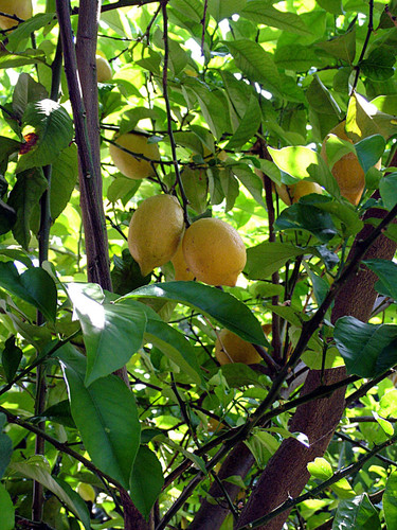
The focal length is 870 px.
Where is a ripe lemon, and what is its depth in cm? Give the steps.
Location: (347, 169)
Edge pixels: (334, 127), (358, 202)
Size in pixels = √((358 - 334)² + (202 - 127)²) = 79 px
True size ≈ 9.5 cm
Depth = focal length · true size / size in pixels = 870 · 9.5 / 79 = 104.6 cm
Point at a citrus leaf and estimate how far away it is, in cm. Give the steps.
Location: (103, 417)
Edge pixels: (70, 345), (128, 484)
Size in pixels = √((128 - 70)² + (484 - 345)²) = 151 px
True size ≈ 11.4 cm
Depth = focal length · true size / size in pixels = 870 · 11.4 / 151 = 65.7 cm
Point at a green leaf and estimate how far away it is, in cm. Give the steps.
Location: (209, 306)
Edge pixels: (141, 287), (267, 341)
Size in pixels = √((267 - 141)² + (341 - 287)²) = 137 px
True size ≈ 11.4 cm
Depth = focal length · true size / size in pixels = 870 · 11.4 / 137 = 72.4 cm
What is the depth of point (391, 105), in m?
1.039
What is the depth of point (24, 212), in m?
1.024
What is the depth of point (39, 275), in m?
0.790
